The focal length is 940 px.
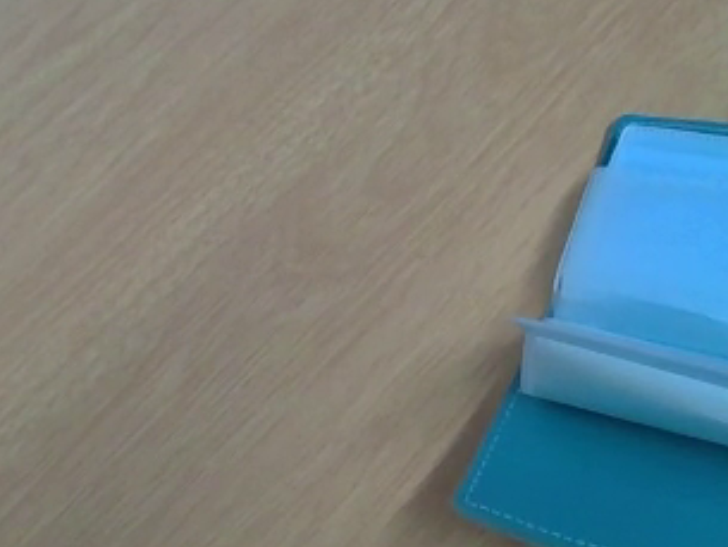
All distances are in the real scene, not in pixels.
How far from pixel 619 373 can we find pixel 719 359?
0.046m

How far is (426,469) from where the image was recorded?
267 mm

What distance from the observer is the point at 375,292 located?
0.305m

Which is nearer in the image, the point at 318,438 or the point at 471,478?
the point at 471,478

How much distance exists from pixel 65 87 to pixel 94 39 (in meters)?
0.028

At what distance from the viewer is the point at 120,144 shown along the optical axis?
1.216 ft

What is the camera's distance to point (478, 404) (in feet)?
0.901

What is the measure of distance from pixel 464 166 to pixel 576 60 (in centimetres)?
5.6

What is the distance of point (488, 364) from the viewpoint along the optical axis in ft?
0.923

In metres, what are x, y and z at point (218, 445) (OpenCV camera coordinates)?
(-0.046, 0.054, 0.287)

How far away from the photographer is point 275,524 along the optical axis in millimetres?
268

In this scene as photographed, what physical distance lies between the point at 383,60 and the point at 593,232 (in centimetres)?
12.1

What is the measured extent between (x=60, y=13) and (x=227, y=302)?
194mm

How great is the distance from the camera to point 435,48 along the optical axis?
35.7 centimetres

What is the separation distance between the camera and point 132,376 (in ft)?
1.013

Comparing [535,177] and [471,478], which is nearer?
[471,478]

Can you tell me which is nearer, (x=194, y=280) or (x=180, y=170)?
(x=194, y=280)

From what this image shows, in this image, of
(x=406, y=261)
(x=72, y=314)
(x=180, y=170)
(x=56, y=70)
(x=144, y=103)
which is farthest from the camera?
(x=56, y=70)

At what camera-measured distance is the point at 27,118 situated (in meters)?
0.394

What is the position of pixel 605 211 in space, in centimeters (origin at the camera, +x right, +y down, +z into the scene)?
(7.0, -1.8, 28.3)

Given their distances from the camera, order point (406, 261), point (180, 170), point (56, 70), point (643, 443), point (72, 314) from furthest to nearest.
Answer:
point (56, 70) > point (180, 170) > point (72, 314) > point (406, 261) > point (643, 443)

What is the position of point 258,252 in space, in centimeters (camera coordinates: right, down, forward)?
(-3.7, -0.7, 32.4)

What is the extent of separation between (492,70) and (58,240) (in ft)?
0.566
